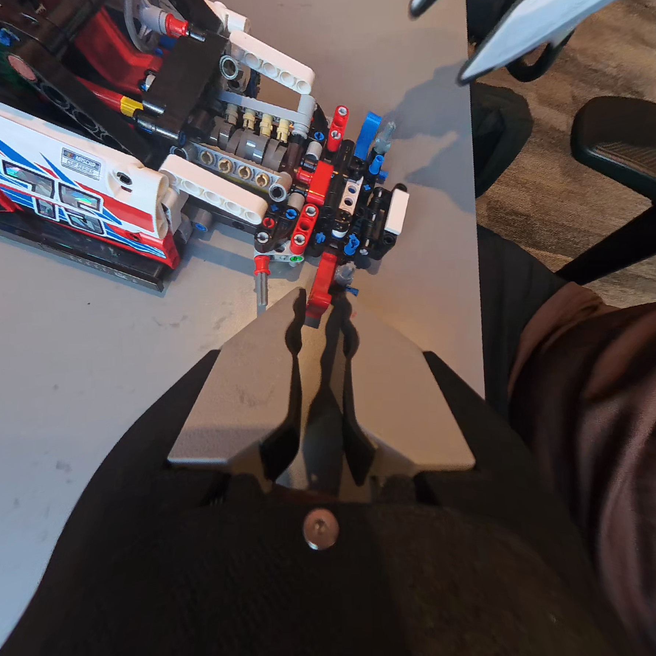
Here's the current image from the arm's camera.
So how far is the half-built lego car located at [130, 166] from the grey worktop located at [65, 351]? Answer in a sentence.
The distance separating the half-built lego car located at [130, 166] and the grey worktop located at [65, 351] is roughly 3.2 inches.
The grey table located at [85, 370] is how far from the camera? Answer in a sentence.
The grey table located at [85, 370] is at a depth of 4.9 inches.
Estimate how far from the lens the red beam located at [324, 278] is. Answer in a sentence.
Relative to the camera, the red beam located at [324, 278] sits at a depth of 5.6 inches.
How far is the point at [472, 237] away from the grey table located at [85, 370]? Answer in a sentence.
The real-world distance between the point at [472, 237] and the grey table located at [85, 370] is approximately 8.7 inches.
